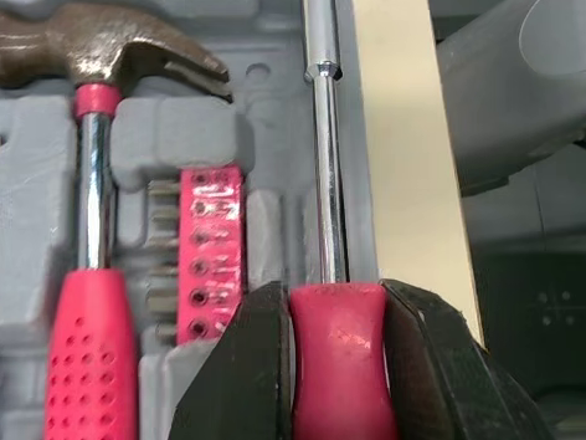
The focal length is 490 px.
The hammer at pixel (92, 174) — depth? 0.128 metres
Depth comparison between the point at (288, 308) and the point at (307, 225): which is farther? the point at (307, 225)
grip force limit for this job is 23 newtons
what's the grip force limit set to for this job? 23 newtons
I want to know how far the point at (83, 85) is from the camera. 0.133 metres
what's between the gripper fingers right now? the gripper has the pink handle of a tool with a long metal shaft between its fingers.
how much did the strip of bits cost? can't tell from the photo
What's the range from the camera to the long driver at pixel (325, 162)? 0.117 metres
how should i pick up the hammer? grab it firmly, mind the heavy head
